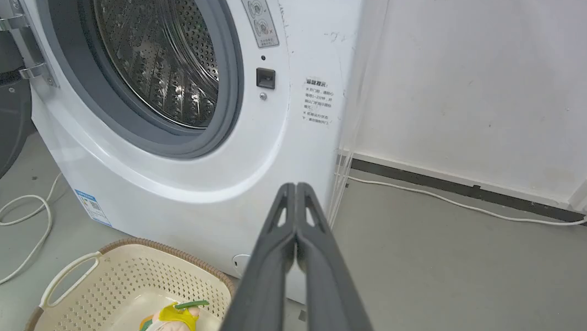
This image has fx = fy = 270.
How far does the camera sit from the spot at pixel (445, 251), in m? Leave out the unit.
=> 0.710
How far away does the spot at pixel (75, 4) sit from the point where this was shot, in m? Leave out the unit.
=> 0.411
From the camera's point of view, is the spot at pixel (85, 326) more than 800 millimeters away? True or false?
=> false
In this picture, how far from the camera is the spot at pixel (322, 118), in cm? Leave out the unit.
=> 29.8
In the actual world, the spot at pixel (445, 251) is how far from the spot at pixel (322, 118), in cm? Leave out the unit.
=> 62.2
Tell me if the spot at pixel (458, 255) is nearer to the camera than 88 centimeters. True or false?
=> true
